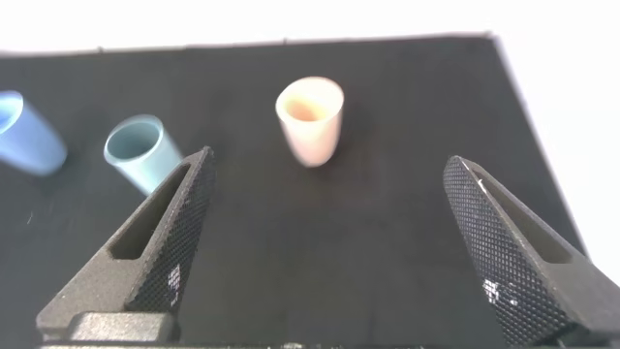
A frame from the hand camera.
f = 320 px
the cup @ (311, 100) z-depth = 425 mm
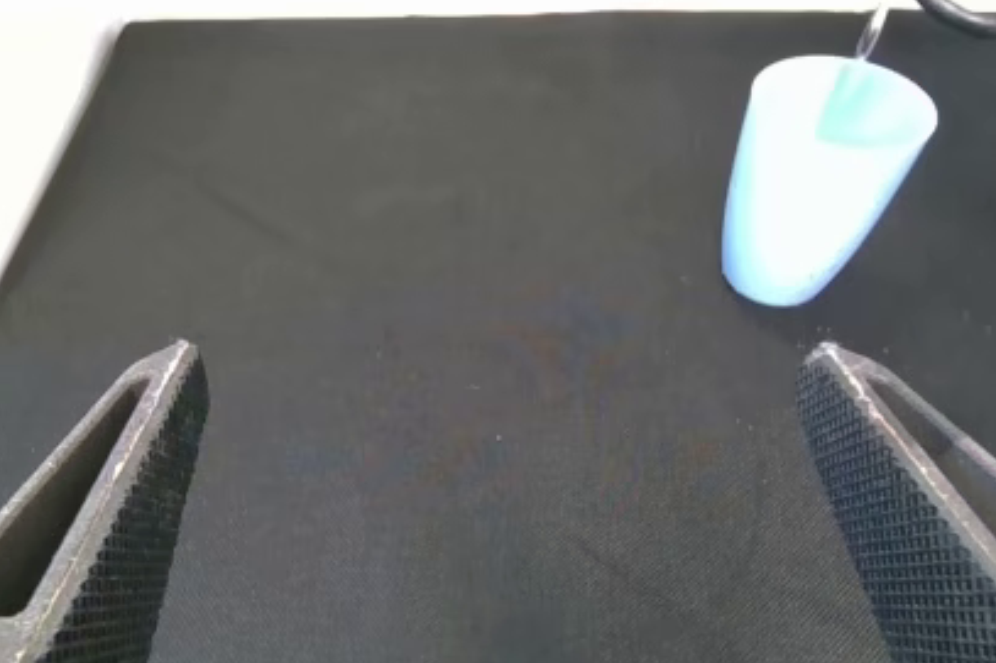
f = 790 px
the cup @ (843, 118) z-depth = 381 mm
